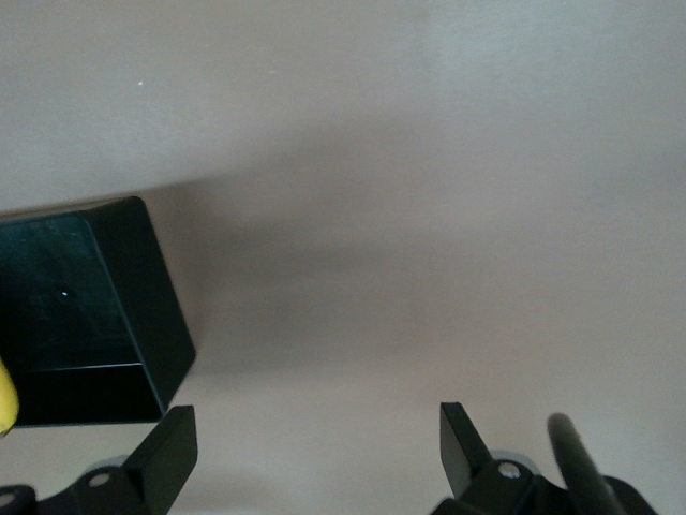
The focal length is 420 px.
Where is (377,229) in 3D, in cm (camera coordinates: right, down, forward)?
(3.4, -3.2, 44.3)

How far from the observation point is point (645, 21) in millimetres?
342

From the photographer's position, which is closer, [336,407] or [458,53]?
[458,53]

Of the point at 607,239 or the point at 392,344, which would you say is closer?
the point at 607,239

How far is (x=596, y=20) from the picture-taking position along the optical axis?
1.134 ft

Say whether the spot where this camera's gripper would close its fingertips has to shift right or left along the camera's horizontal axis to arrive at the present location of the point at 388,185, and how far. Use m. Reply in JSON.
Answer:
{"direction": "right", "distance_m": 0.054}

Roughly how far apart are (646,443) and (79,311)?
0.711 meters

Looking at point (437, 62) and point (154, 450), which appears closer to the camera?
point (154, 450)

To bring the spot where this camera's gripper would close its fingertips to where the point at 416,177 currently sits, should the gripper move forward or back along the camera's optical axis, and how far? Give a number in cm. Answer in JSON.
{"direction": "forward", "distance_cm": 25.3}

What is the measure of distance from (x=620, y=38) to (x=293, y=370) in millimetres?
482

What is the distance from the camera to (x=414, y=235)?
1.445 ft

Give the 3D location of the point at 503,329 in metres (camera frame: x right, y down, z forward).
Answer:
(0.178, 0.080, 0.467)

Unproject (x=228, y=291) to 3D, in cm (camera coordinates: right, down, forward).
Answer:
(-14.0, 3.9, 49.8)

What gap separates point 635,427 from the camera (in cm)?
49.2

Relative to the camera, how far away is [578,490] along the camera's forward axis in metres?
0.095

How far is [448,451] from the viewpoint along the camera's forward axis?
13.8 centimetres

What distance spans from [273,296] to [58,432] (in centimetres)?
43.0

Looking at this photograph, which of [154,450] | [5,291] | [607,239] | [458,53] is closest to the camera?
[154,450]

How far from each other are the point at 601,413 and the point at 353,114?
1.479 feet

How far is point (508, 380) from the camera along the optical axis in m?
0.491

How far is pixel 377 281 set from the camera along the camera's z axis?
1.530 ft

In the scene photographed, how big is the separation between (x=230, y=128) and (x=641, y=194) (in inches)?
16.05

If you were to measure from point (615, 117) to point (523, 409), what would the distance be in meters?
0.340

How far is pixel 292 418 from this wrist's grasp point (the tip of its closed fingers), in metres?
0.433

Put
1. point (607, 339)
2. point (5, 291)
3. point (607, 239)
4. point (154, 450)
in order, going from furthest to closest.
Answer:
1. point (5, 291)
2. point (607, 339)
3. point (607, 239)
4. point (154, 450)

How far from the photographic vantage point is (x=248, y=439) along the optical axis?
0.589 m

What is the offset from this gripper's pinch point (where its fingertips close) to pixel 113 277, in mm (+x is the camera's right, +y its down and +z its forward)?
(-204, -43, 217)
